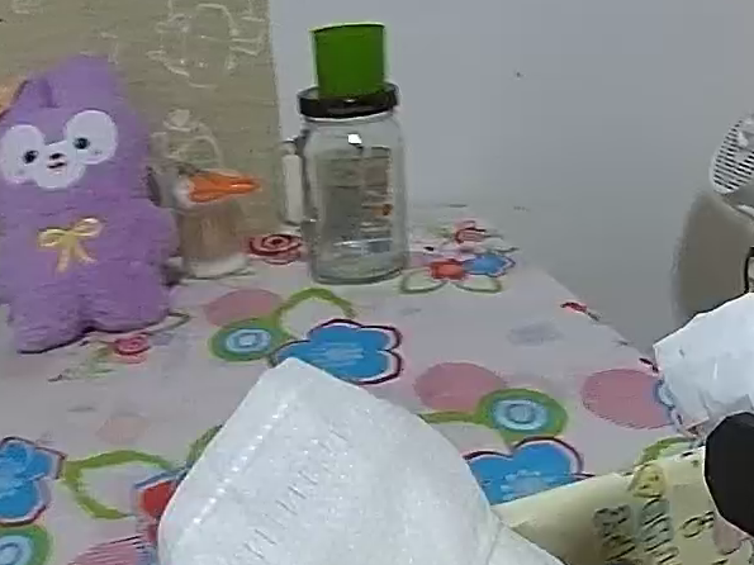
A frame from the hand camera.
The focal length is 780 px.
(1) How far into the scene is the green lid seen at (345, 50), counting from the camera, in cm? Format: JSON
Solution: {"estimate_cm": 50.2}
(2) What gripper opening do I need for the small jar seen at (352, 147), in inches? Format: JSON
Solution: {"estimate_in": 2.9}
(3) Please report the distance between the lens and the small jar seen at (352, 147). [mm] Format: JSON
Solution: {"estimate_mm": 531}
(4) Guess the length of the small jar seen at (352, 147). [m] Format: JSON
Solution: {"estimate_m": 0.138}
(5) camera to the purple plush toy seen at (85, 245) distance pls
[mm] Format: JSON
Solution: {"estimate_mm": 498}
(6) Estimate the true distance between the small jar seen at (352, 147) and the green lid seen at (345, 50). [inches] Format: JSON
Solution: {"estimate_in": 2.7}
